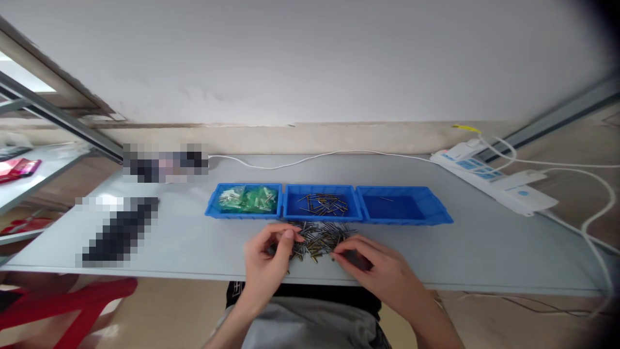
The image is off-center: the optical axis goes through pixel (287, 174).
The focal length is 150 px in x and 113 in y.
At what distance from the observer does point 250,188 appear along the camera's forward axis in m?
0.337

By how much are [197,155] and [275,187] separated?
264 mm

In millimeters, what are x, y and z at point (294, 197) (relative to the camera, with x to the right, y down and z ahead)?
(17, 73, 359)

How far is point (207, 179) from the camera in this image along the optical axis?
437 mm

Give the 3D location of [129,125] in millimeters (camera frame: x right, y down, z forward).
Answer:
(-423, -171, 407)

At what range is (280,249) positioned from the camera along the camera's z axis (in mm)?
211

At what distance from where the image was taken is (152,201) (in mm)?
362

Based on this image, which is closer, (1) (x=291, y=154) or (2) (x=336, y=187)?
(2) (x=336, y=187)

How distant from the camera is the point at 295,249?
10.92 inches

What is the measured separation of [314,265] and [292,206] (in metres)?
0.145

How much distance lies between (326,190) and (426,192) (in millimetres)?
199

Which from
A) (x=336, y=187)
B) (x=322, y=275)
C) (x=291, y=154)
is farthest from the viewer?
(x=291, y=154)

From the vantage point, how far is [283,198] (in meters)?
0.312

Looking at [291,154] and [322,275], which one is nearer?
[322,275]

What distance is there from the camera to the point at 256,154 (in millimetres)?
470

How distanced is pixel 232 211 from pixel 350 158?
0.381m

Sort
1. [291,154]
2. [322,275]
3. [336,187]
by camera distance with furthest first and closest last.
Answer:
[291,154], [336,187], [322,275]

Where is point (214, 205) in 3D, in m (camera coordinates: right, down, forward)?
(-0.151, 0.087, 0.315)

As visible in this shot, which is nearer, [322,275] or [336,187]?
[322,275]

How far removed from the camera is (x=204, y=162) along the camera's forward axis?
1.440 ft

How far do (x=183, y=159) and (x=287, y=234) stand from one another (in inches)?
14.69

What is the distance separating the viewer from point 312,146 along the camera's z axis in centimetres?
44.4

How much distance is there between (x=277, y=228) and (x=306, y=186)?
0.146m
